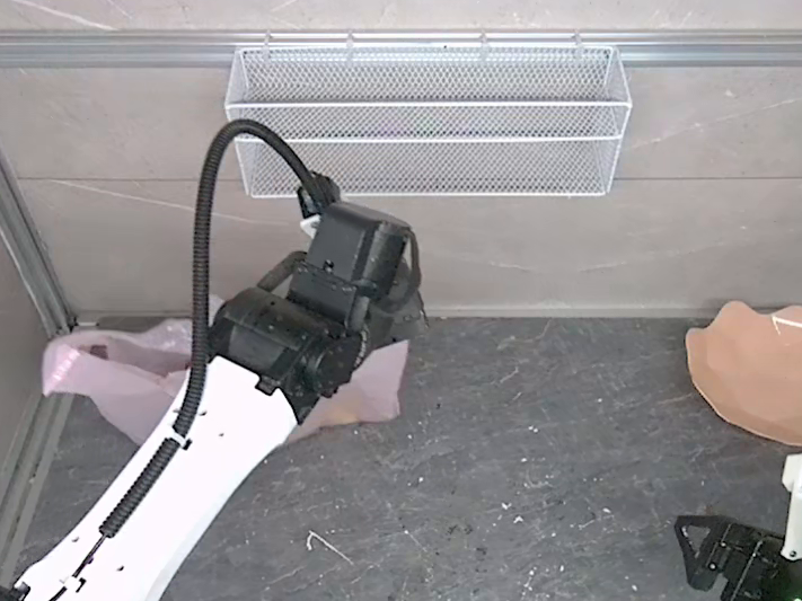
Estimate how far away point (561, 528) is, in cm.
100.6
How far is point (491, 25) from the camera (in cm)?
92.6
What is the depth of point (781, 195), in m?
1.104
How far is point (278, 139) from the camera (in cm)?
59.9
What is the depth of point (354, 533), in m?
1.002
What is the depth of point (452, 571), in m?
0.969
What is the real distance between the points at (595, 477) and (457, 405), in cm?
20.8
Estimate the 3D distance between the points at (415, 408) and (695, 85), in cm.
53.0
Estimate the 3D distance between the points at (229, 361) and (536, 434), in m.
0.652
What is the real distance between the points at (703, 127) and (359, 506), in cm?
64.1
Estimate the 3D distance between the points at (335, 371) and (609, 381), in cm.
69.2
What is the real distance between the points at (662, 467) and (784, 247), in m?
0.380
